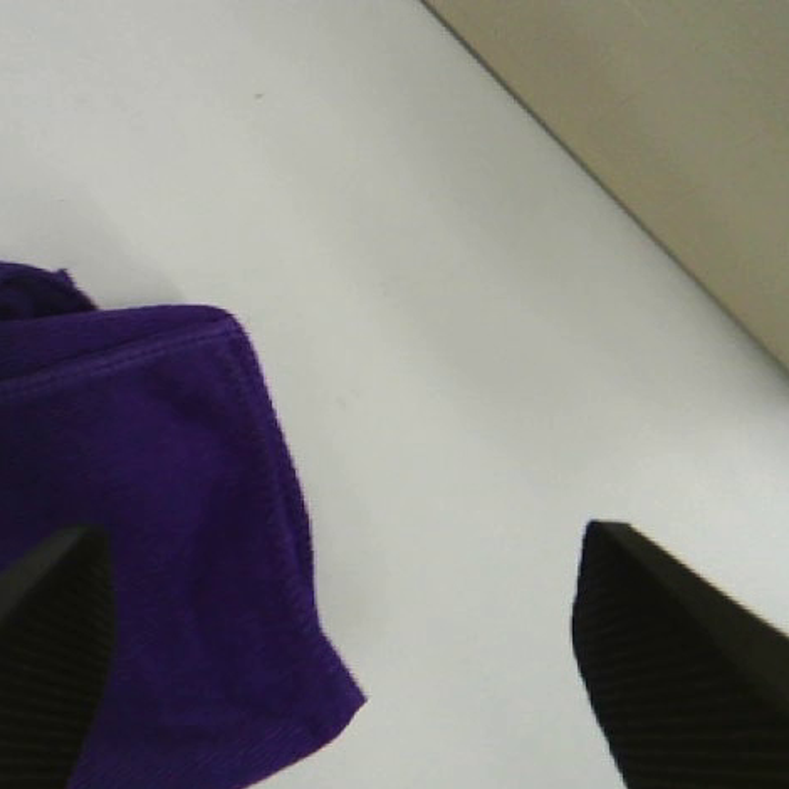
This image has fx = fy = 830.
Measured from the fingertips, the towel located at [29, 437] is 5.3 in away.
